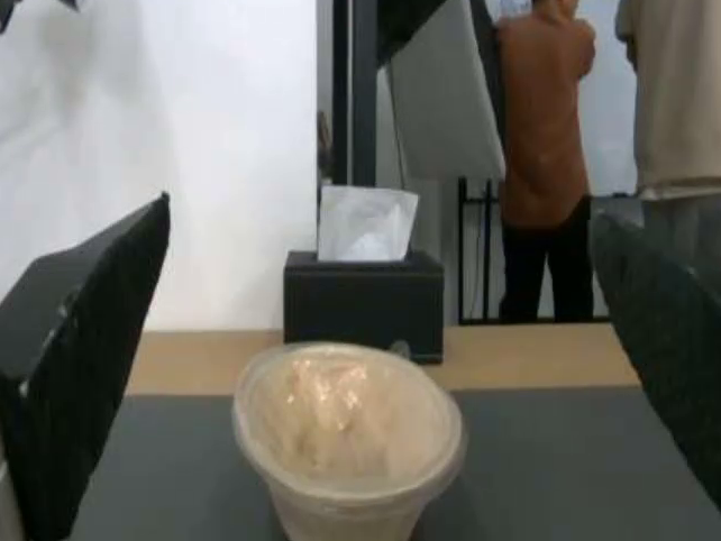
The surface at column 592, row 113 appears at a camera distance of 304 centimeters.
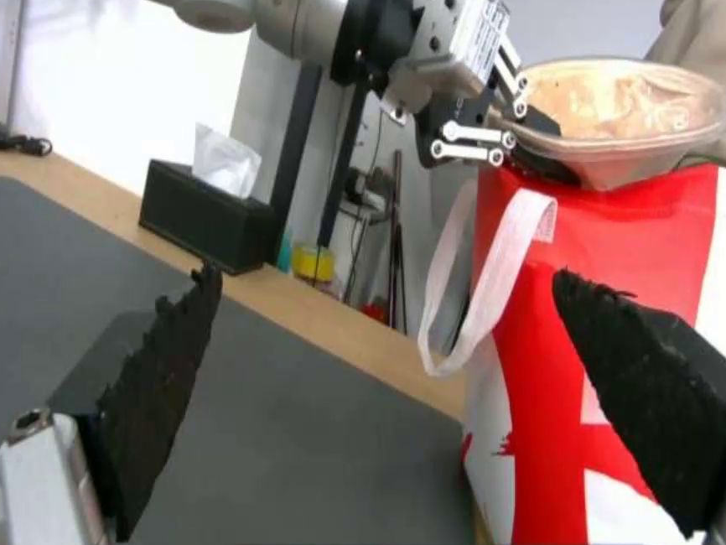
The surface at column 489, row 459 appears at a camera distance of 33 centimeters.
